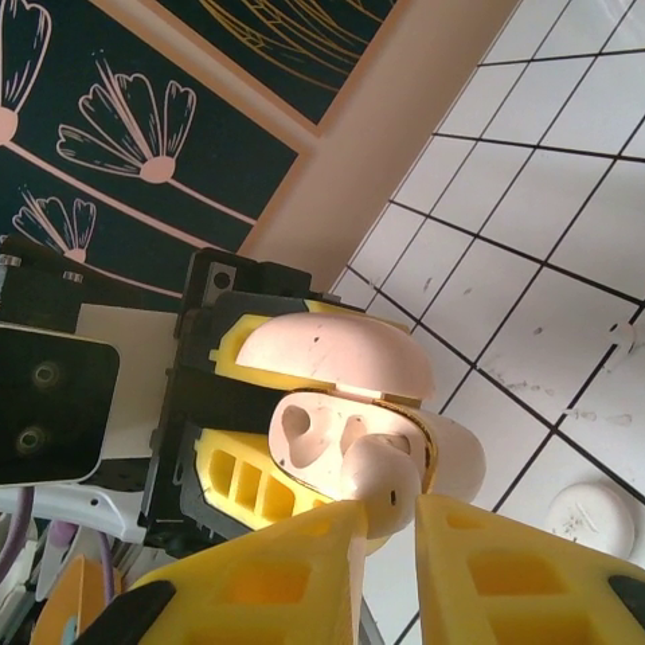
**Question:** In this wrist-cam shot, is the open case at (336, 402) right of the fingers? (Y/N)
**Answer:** N

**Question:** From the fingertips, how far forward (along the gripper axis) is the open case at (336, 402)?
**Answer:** approx. 0.033 m

